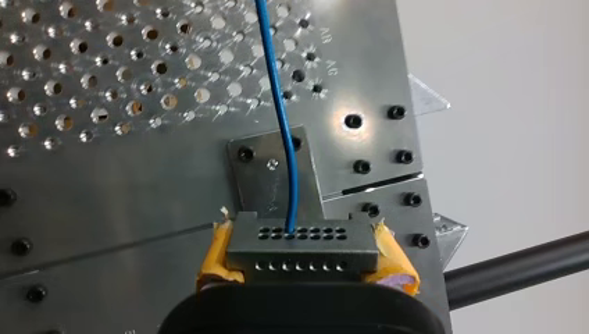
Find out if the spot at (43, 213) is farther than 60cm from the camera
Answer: No
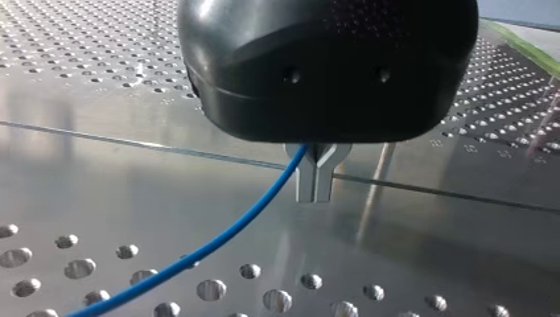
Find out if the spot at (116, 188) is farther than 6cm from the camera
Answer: Yes
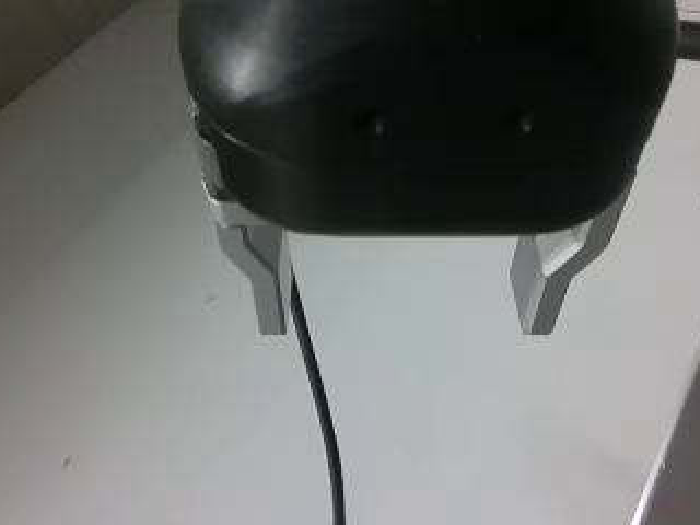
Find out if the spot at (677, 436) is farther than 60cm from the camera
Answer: No
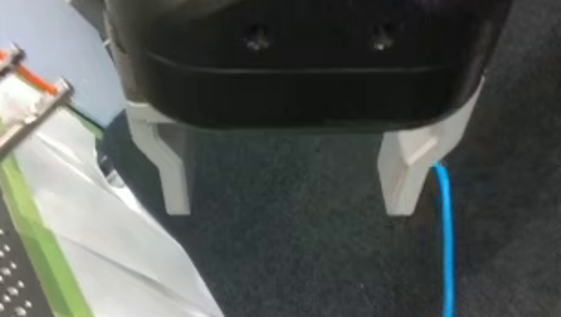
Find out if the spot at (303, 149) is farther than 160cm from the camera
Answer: No
